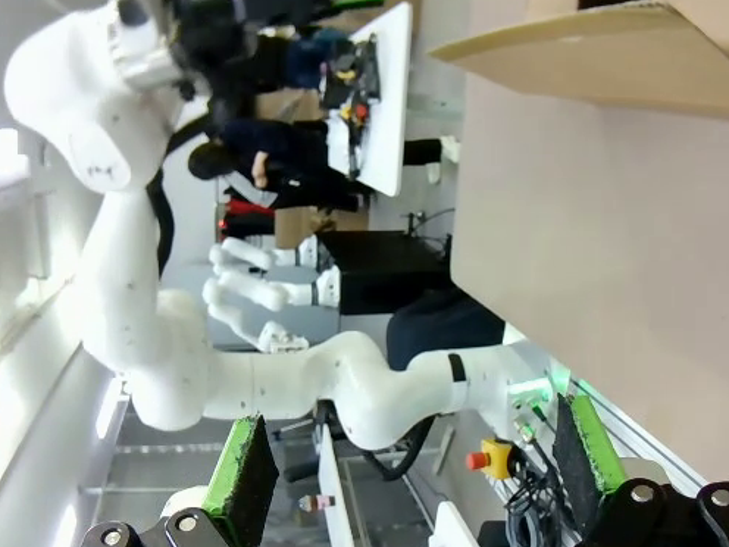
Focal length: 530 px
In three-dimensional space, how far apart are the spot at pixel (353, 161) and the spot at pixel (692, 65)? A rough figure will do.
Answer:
About 1.81 m.
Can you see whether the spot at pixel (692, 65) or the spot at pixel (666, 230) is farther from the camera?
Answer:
The spot at pixel (666, 230).
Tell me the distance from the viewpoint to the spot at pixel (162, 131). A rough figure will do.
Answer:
About 0.46 m.
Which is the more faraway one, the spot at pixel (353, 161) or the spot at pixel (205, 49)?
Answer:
The spot at pixel (353, 161).
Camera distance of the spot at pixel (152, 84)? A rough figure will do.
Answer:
About 0.40 m.
